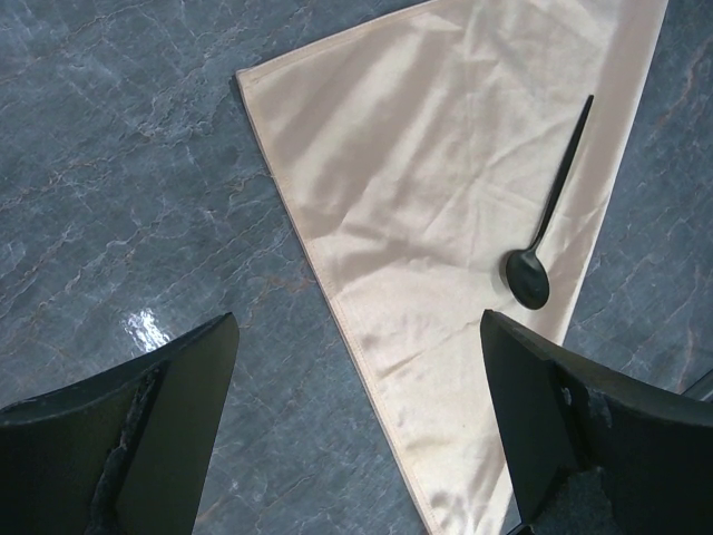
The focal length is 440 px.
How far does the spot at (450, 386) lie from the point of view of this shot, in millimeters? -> about 370 millimeters
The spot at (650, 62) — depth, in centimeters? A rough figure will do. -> about 42 centimeters
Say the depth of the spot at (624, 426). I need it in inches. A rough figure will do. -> about 3 inches
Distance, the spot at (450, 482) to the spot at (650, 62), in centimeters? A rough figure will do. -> about 44 centimeters
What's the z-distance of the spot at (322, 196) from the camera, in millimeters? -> about 324 millimeters
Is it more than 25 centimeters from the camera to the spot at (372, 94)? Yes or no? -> yes
